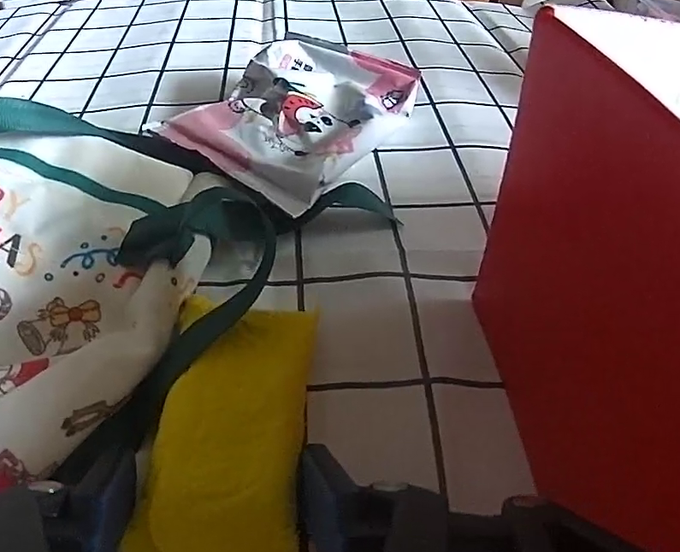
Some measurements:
Depth to the yellow pouch at <234, 439>, please.

~15.9 cm.

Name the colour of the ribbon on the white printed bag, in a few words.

Dark green

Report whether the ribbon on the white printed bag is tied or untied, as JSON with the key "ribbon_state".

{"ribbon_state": "tied"}

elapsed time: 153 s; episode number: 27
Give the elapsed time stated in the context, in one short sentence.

The elapsed time is 153 s.

Point <465, 472> to point <294, 410>, how far?

~5.2 cm.

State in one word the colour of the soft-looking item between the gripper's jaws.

Yellow

Judging from the image, how far is the yellow pouch at <234, 439> from point <287, 273>?

~8.3 cm.

